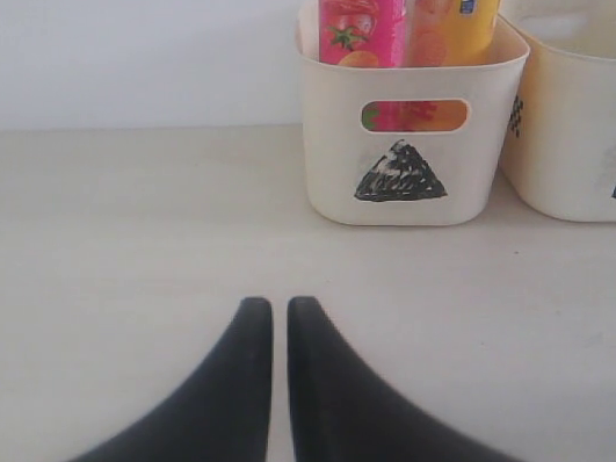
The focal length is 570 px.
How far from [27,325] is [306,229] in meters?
0.228

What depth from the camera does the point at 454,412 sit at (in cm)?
33.5

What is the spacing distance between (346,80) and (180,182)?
0.232 metres

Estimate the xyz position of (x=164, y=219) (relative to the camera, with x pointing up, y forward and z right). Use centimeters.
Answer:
(1.0, 50.8, -12.9)

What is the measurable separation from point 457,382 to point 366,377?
0.948 ft

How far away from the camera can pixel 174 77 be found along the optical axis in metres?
0.652

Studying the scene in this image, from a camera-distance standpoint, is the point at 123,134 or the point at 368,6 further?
the point at 123,134

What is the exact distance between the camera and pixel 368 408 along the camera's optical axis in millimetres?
75

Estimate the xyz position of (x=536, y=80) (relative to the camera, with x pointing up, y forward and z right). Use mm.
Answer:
(121, 466, 183)

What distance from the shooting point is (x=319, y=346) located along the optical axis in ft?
0.307

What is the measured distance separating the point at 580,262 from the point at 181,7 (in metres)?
0.462

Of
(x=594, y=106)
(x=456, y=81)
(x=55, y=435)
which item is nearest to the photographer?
(x=55, y=435)

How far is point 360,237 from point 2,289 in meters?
0.282

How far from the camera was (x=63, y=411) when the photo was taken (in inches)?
13.09

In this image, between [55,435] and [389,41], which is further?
[389,41]

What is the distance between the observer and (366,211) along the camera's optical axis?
0.481 m

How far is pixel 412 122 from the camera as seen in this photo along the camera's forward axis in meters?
0.458

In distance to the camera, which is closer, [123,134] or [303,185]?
[303,185]

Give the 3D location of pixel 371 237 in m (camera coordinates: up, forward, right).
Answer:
(-0.005, 0.484, 0.054)

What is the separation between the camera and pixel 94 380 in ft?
1.157

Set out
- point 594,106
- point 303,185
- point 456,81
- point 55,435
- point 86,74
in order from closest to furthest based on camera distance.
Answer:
point 55,435, point 456,81, point 594,106, point 303,185, point 86,74

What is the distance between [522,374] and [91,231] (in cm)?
35.6

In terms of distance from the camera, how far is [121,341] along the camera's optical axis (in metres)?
0.379
